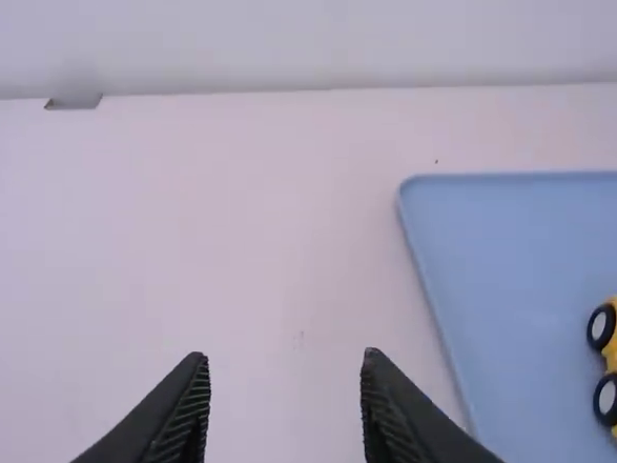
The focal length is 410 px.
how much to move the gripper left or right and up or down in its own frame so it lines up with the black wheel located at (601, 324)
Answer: Right by 0.195 metres, then down by 0.093 metres
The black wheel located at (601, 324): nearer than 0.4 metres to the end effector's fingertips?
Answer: Yes
